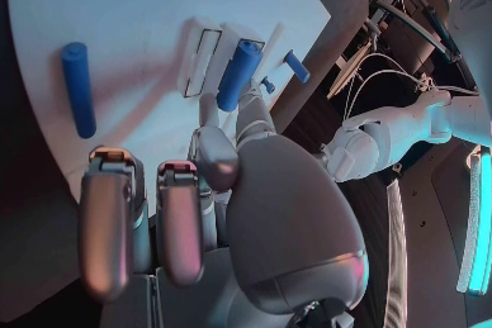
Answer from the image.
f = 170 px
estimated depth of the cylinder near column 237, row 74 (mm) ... 150
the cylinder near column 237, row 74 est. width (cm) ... 2
